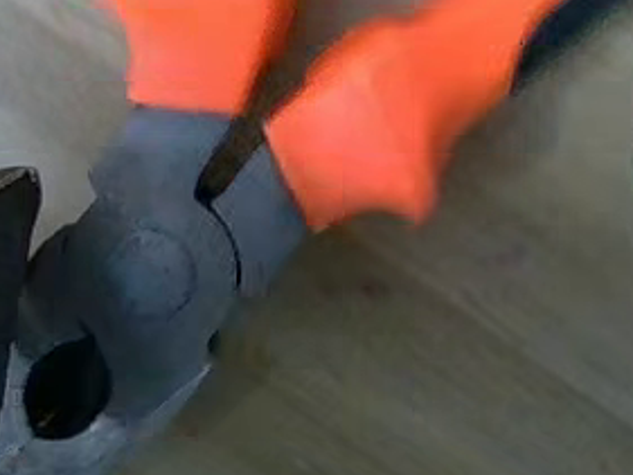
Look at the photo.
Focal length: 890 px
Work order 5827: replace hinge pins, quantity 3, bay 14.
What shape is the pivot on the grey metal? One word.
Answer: Round
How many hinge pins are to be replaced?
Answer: The work order calls for 3 hinge pins.
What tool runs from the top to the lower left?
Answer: It is a pair of pliers with orange handles.
Work out how far the pliers at (505, 5) is from the spot at (237, 196). (Unit: millimetres)
Answer: 35
Camera-to-spot at (359, 136) range (millimetres)?
Answer: 93
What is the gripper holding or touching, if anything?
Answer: I can't tell for sure, but a dark part at the left edge is next to the pliers' grey metal head.
